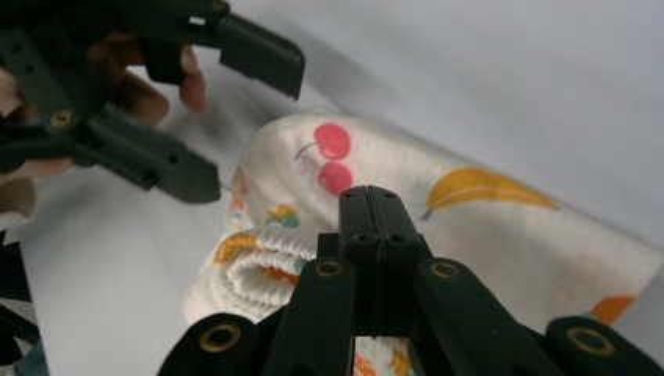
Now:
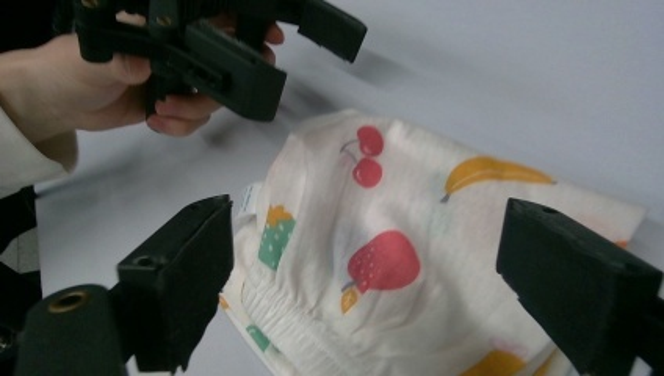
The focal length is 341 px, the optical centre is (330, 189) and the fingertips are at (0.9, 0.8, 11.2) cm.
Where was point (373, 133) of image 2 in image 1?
[335, 132]
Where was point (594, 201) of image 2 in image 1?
[602, 238]
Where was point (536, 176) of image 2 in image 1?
[535, 198]
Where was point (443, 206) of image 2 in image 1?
[424, 223]
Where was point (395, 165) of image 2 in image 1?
[367, 169]
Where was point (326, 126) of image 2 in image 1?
[278, 129]
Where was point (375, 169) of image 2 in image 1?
[343, 174]
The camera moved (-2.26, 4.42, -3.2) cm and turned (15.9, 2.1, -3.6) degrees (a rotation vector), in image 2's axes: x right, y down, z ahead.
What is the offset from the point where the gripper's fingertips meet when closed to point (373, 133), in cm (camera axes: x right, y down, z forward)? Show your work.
Match in image 1: (335, 132)
Lens distortion: small
Corrected for the turn = (335, 132) rotated by (-15.9, -2.1, 3.6) degrees = (323, 227)
Parallax in y = 227 - 133 = 94 px
Pixels from centre = 227 - 189 = 38 px
Depth = (focal length · move down - pixels from centre · move ahead) / parallax = (341 · 4.42 - 38 · (-3.2)) / 94 = (1507.22 - (-121.6)) / 94 = 1628.82 / 94 = 17.3 cm
Right of the camera = (x - centre x) · depth / focal length = (373 - 330) · 17.3 / 341 = 2.2 cm
Down from the camera = (y - centre y) · depth / focal length = (133 - 189) · 17.3 / 341 = -2.8 cm
From the fingertips = (right, down, depth) - fingertips = (2.2, -2.8, 17.3) - (0.9, 0.8, 11.2) = (1.3, -3.6, 6.1) cm
Between the fingers? no
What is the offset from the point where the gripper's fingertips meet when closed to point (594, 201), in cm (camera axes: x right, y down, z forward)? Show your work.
Match in image 1: (602, 238)
Lens distortion: small
Corrected for the turn = (602, 238) rotated by (-15.9, -2.1, 3.6) degrees = (598, 357)
Parallax in y = 357 - 201 = 156 px
Pixels from centre = 357 - 189 = 168 px
Depth = (focal length · move down - pixels from centre · move ahead) / parallax = (341 · 4.42 - 168 · (-3.2)) / 156 = (1507.22 - (-537.6)) / 156 = 2044.82 / 156 = 13.1 cm
Right of the camera = (x - centre x) · depth / focal length = (594 - 330) · 13.1 / 341 = 10.1 cm
Down from the camera = (y - centre y) · depth / focal length = (201 - 189) · 13.1 / 341 = 0.5 cm
From the fingertips = (right, down, depth) - fingertips = (10.1, 0.5, 13.1) - (0.9, 0.8, 11.2) = (9.2, -0.3, 1.9) cm
Between the fingers? no
